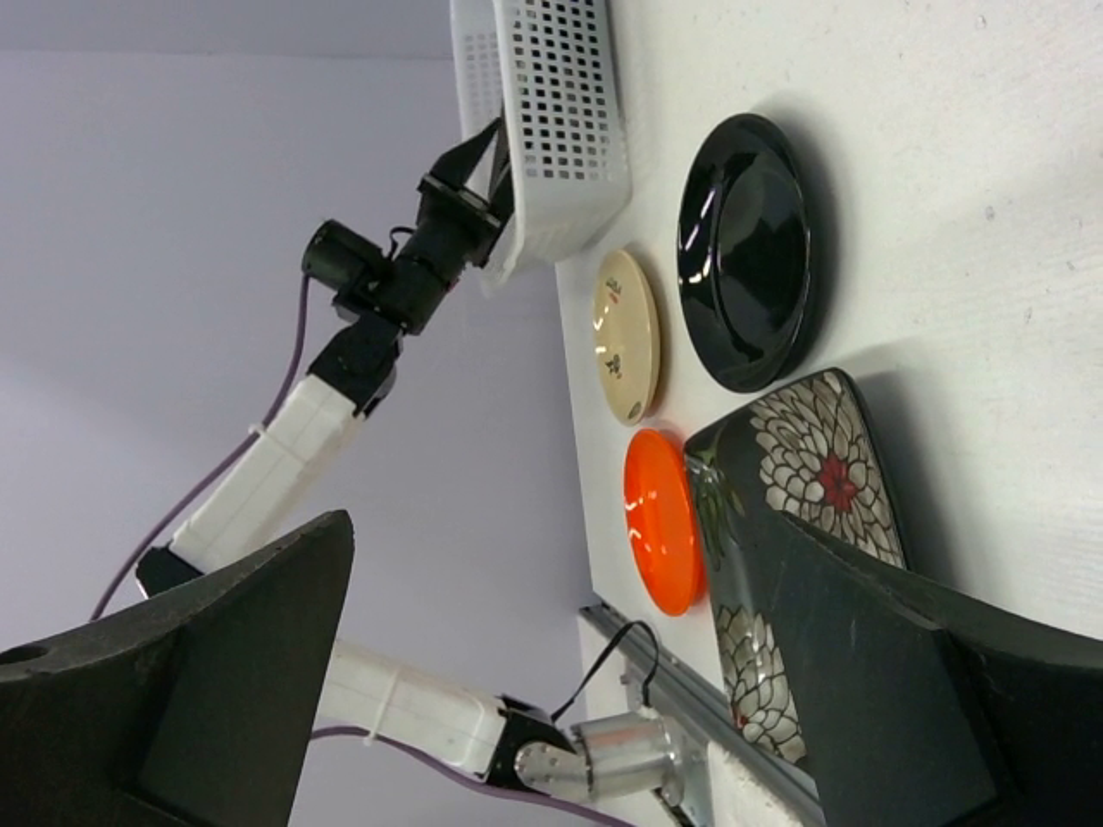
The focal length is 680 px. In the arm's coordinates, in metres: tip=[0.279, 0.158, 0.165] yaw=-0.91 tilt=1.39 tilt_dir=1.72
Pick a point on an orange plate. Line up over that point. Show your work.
Orange plate: pixel (664, 541)
Going straight down, the gripper lands: right of the picture
Offset right in the picture ≈ -0.338 m
Offset up in the picture ≈ -0.215 m
Picture right, in the arm's axes = (cos(yaw), sin(yaw)) = (cos(-0.91), sin(-0.91)) = (0.614, -0.790)
Picture up, in the arm's axes = (-sin(yaw), cos(yaw)) = (0.790, 0.614)
Move = offset right · picture right + offset up · picture up = -0.338 · (0.614, -0.790) + (-0.215) · (0.790, 0.614) = (-0.377, 0.135) m
Goal = tip + move = (0.279, 0.158) + (-0.377, 0.135) = (-0.098, 0.293) m
Length of the move = √((-0.377)² + 0.135²) = 0.400 m
Lined up already (within 0.02 m)? 0.400 ≥ 0.02, so no
